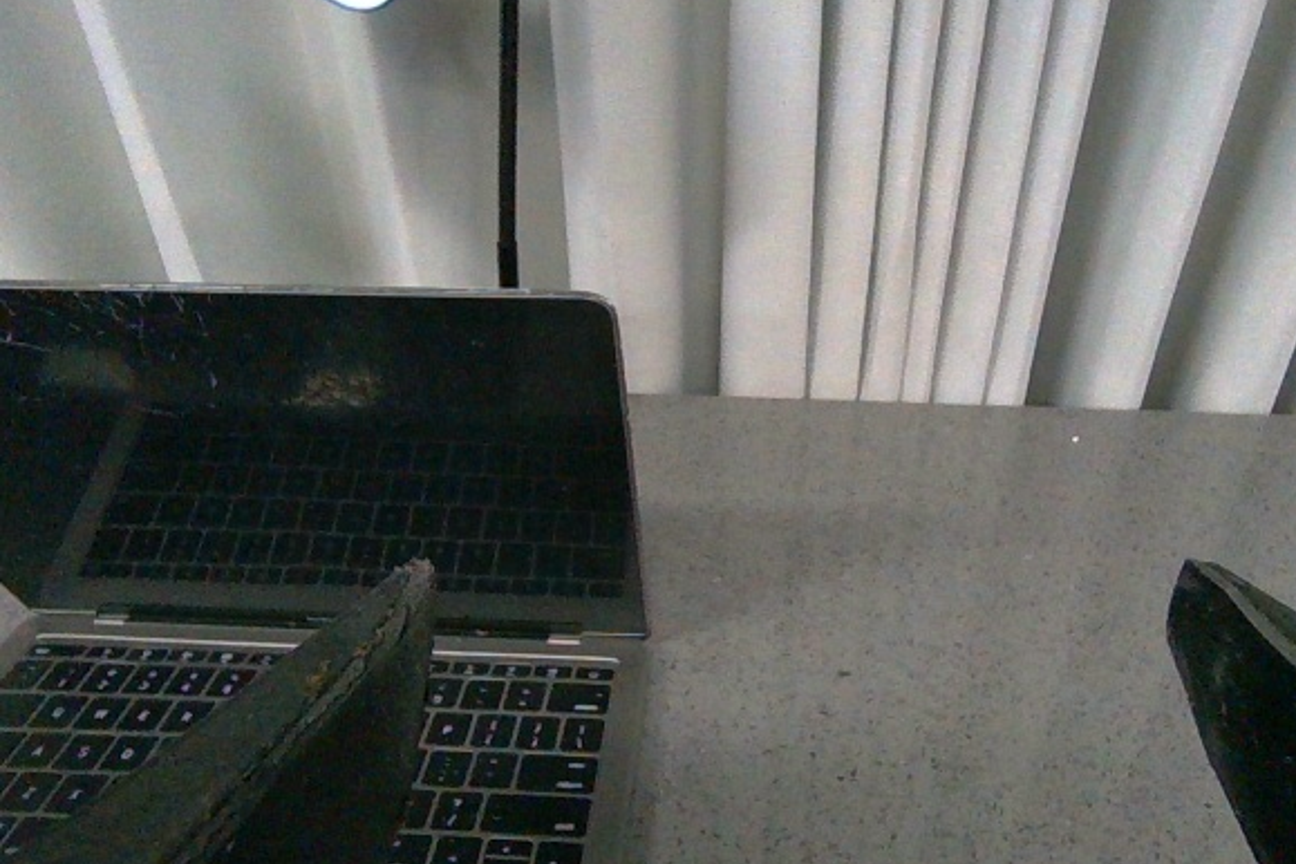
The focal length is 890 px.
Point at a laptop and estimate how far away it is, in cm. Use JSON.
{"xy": [195, 518], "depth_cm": 37.7}
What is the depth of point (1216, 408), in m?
0.624
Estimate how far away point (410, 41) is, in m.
0.511
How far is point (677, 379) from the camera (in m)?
0.642
